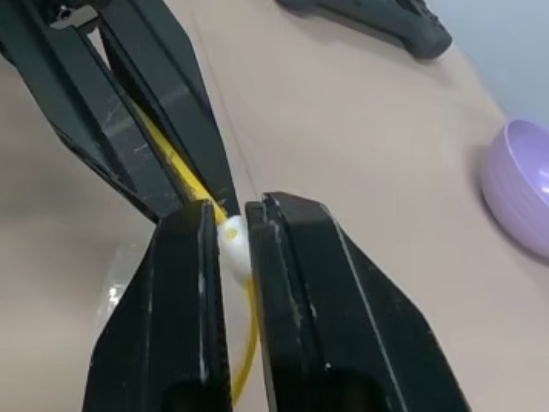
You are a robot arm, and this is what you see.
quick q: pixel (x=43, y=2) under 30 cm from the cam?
Yes
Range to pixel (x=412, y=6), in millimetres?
601 mm
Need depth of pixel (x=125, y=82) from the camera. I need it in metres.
0.138 m
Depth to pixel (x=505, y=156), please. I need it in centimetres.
49.6 cm
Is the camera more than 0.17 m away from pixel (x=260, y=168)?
Yes
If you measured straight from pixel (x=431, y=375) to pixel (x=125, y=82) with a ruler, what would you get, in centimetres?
9.9 cm
